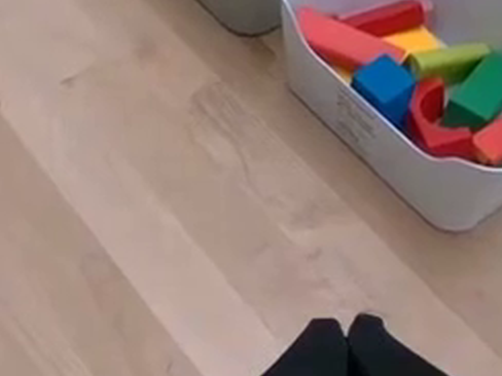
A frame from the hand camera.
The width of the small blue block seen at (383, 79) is 3.6 cm.
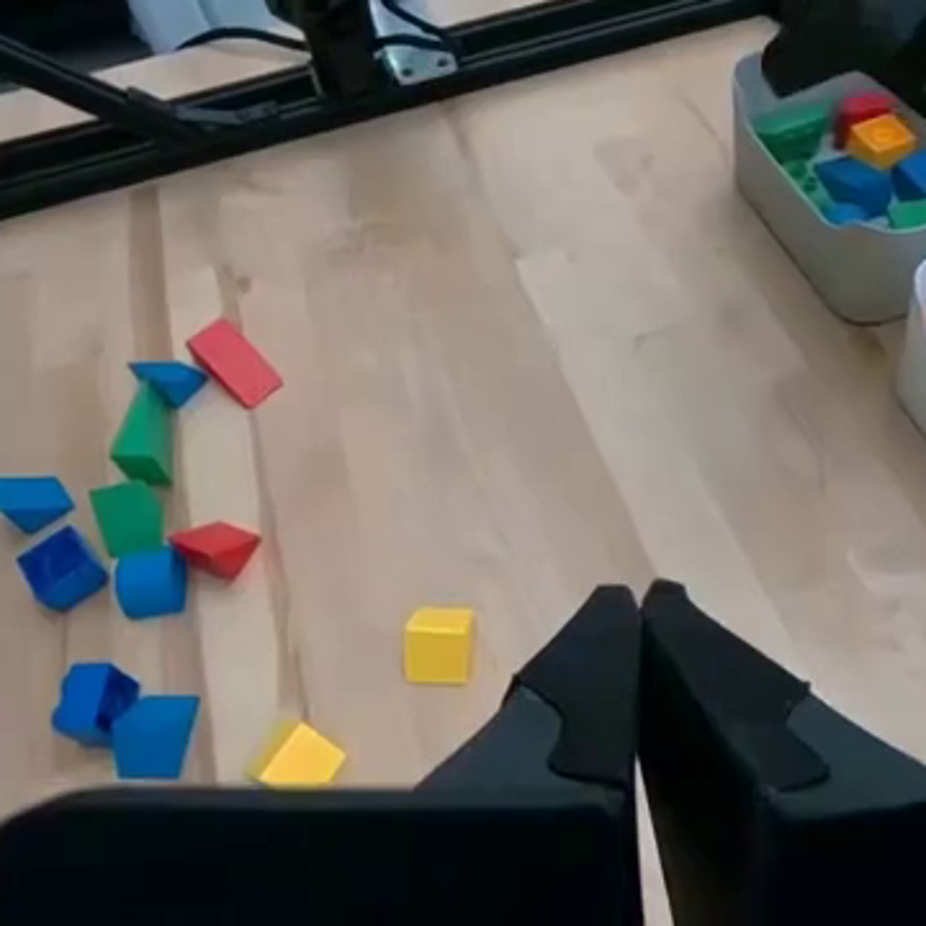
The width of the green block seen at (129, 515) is 3.5 cm.
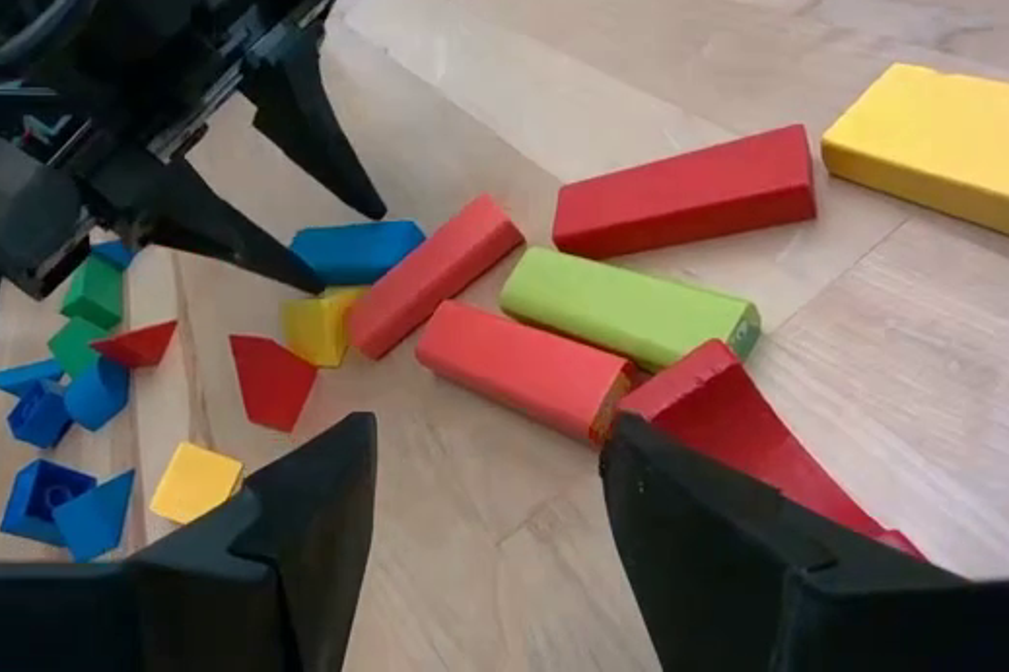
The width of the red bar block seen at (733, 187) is 2.7 cm.
